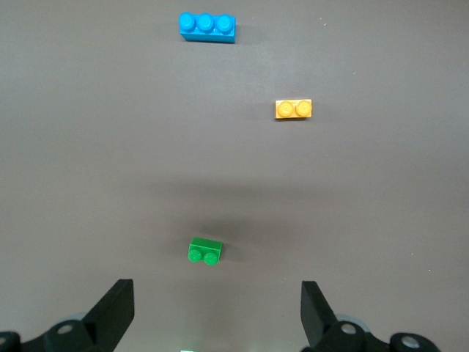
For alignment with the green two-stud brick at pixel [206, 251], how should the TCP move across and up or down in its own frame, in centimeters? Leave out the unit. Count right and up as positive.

-5.0, -11.4

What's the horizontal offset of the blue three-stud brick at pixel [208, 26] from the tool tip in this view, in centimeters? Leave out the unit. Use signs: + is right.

-3.7

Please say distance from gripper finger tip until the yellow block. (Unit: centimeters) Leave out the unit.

39.0

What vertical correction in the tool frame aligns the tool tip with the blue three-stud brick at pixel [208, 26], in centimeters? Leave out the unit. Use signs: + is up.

28.7

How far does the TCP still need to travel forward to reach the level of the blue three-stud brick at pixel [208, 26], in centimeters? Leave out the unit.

32.9

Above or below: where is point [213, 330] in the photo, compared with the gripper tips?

below

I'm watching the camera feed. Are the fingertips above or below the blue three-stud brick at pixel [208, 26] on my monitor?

below

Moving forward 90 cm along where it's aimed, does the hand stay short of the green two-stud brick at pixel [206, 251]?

no

